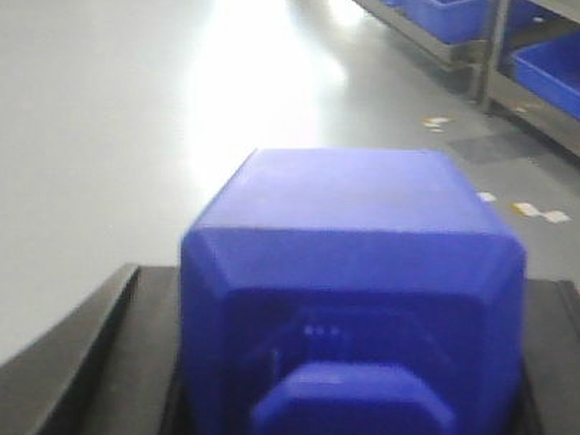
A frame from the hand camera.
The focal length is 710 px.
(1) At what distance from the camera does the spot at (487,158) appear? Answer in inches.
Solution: 89.9 in from the camera.
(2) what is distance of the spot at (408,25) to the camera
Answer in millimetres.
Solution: About 2767 mm from the camera.
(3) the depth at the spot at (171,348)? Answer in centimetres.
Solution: About 9.3 cm.
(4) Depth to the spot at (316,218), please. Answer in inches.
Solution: Approximately 3.5 in.
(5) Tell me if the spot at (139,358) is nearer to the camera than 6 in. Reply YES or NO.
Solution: YES.
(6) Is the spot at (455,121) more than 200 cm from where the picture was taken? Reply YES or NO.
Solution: YES.
